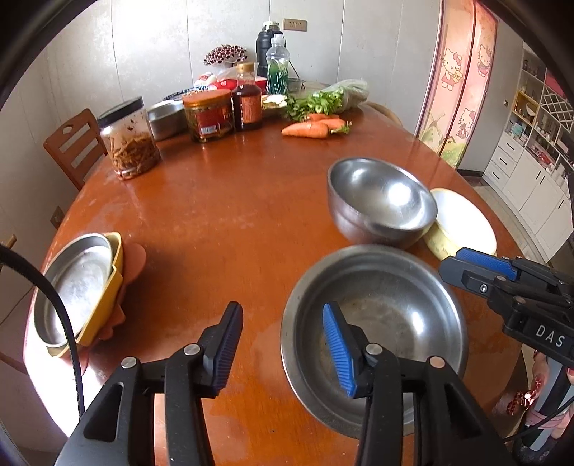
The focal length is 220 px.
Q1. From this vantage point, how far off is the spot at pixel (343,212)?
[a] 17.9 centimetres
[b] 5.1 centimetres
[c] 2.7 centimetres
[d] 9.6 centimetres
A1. a

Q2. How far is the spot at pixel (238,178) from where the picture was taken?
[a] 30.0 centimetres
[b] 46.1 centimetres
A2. a

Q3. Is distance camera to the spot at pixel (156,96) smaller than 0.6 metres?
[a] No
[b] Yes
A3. a

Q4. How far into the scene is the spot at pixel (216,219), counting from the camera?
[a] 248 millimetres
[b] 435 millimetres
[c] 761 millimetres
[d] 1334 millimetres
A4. a

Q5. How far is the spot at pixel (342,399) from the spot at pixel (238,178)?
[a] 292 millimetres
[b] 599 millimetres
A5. a

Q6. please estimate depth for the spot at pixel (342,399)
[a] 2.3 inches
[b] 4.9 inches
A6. b

